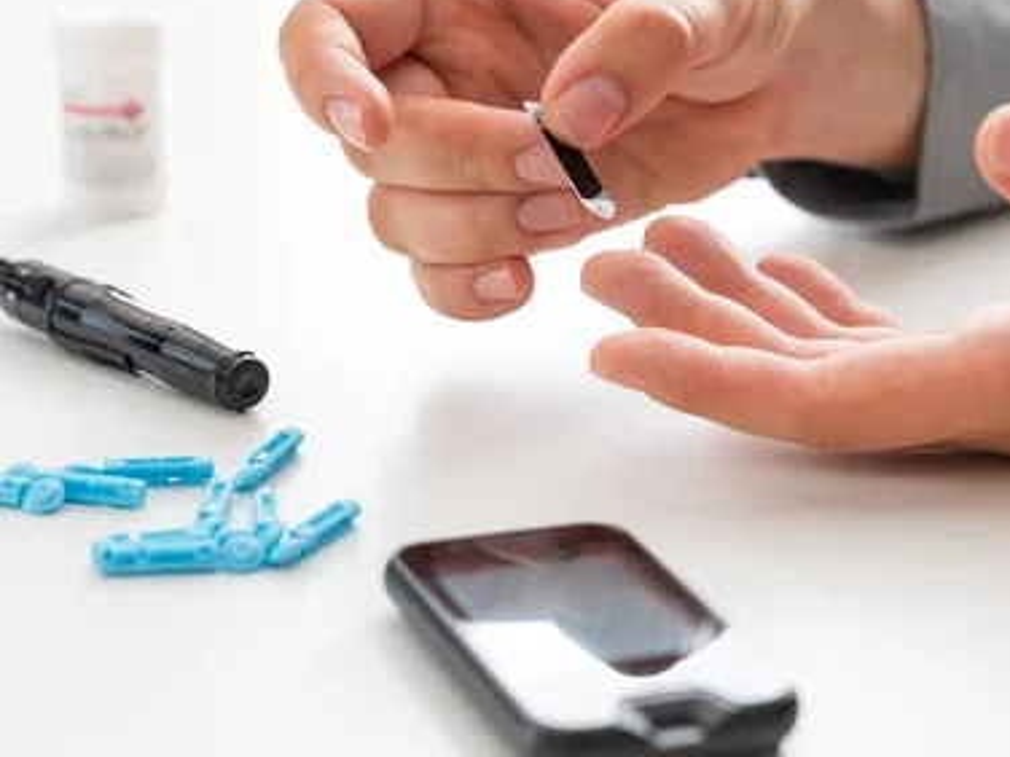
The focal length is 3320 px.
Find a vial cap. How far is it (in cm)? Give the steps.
Location: (108, 36)
Edge pixels: (55, 33), (162, 38)
Apparent span = √((162 − 55)² + (38 − 33)²) = 107 px
Physical span ≈ 2.9 cm
Distance from the camera = focal length × physical span / apparent span = 3320 × 2.9 / 107 = 90.0 cm
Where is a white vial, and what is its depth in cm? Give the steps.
Location: (111, 114)
Edge pixels: (106, 17), (119, 216)
Apparent span = √((119 − 106)² + (216 − 17)²) = 199 px
Physical span ≈ 5.3 cm
Distance from the camera = focal length × physical span / apparent span = 3320 × 5.3 / 199 = 88.4 cm
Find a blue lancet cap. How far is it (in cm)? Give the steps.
Location: (157, 557)
Edge pixels: (92, 557), (216, 554)
Apparent span = √((216 − 92)² + (557 − 554)²) = 124 px
Physical span ≈ 2.5 cm
Distance from the camera = focal length × physical span / apparent span = 3320 × 2.5 / 124 = 66.9 cm
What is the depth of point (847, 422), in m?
0.725
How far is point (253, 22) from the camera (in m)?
1.101
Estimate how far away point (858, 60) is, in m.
0.891
